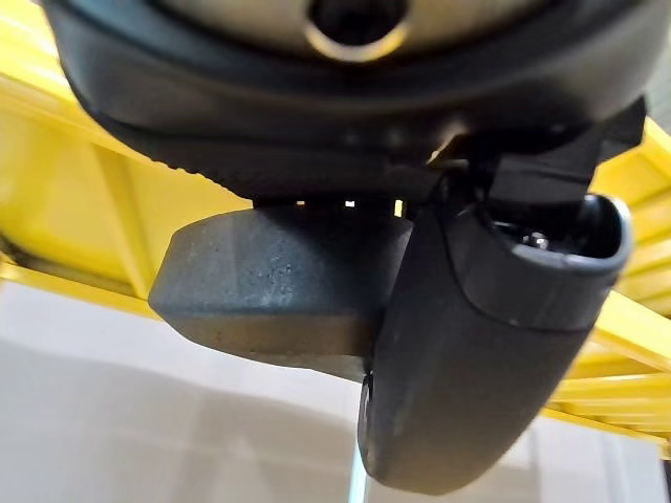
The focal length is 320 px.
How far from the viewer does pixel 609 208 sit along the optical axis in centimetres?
5.8

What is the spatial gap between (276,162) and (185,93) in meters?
0.018

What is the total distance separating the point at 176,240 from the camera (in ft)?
0.355

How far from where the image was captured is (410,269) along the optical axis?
0.070 metres

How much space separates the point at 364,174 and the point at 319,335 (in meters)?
0.044

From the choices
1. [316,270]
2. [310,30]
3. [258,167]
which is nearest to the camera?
[310,30]

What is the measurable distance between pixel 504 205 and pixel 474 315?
22 millimetres

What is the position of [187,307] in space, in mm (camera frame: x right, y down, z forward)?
(-49, 12, 95)

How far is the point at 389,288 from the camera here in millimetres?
79

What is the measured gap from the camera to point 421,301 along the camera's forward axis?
68mm

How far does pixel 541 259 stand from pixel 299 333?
60mm

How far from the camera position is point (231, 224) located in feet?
0.320

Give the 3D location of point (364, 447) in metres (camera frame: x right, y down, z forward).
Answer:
(0.004, 0.053, 0.092)

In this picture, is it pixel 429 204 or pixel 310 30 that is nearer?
pixel 310 30

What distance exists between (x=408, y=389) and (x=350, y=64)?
6.5 centimetres

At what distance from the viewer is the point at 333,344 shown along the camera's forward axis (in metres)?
0.086

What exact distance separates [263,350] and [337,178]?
5.7cm

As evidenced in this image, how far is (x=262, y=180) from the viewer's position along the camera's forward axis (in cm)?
7.3

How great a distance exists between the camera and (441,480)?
0.083 meters

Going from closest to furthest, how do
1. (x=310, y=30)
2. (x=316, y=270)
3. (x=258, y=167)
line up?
(x=310, y=30)
(x=258, y=167)
(x=316, y=270)

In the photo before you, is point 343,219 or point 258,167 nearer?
point 258,167

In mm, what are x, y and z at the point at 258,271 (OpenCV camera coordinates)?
(-25, 2, 89)

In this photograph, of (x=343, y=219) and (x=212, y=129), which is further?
(x=343, y=219)
